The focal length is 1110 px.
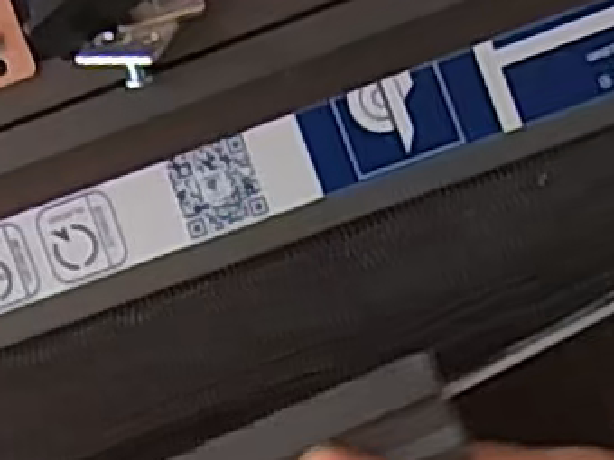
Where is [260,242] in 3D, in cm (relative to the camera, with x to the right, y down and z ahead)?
(-1.1, 0.3, 25.8)

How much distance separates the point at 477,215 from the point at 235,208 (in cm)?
5.5

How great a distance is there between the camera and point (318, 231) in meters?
0.26

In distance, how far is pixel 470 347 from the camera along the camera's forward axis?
26.6cm

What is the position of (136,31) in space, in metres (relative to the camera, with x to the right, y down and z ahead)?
(-0.038, -0.044, 0.242)

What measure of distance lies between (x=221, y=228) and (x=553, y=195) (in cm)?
7.5

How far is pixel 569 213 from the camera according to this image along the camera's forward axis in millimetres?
264

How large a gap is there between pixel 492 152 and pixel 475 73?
0.02 m

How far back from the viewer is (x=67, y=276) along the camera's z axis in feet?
0.83

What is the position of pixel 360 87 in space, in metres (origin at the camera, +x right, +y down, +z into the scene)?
(0.012, -0.033, 0.255)

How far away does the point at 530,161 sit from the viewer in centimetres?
26.0

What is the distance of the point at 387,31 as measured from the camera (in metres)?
0.25

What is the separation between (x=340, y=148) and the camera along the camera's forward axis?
256 millimetres

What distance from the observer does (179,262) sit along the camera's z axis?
10.13 inches

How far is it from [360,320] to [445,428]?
0.099 ft

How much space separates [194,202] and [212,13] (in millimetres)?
44

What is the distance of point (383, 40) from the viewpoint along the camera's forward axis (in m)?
0.25

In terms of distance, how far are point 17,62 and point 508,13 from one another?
11.2 centimetres
